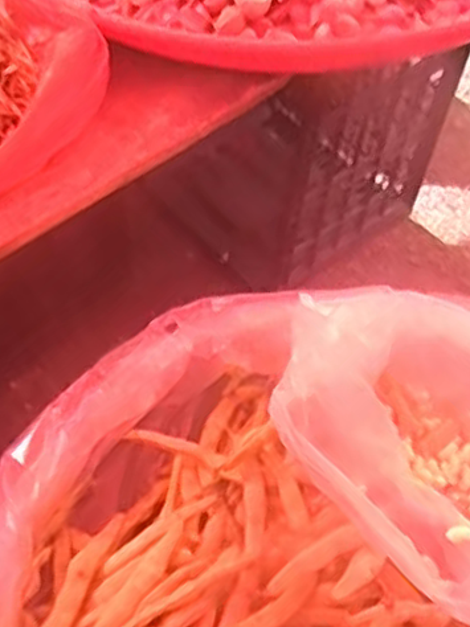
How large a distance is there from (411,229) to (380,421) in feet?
2.45

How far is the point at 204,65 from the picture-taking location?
635 millimetres

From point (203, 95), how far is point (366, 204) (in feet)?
1.62

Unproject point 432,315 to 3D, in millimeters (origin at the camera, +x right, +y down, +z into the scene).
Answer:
(139, 1, 566)

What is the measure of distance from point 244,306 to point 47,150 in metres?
0.19

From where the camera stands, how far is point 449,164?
4.272ft

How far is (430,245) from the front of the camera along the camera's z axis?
119.0 centimetres

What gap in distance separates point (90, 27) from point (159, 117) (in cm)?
9.0

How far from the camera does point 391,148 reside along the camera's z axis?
1.03 metres

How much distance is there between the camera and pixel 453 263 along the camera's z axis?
117.7 centimetres

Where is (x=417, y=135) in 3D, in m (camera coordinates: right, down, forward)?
(0.242, -0.239, 1.054)

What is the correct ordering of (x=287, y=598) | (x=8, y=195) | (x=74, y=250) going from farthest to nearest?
(x=74, y=250)
(x=8, y=195)
(x=287, y=598)

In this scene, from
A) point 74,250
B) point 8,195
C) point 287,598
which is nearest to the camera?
point 287,598

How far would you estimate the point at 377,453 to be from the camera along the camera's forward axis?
1.640 ft

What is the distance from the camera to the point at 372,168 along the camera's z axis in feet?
3.38

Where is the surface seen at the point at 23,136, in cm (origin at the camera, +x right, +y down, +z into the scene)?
(-15.7, -13.1, 56.7)

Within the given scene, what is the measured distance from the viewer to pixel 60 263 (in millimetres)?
951

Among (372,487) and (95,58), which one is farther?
(95,58)

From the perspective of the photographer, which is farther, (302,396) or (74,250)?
(74,250)

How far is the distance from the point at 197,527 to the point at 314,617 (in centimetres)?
9.9

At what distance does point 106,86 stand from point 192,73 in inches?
3.08

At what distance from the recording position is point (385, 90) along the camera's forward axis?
0.91 metres
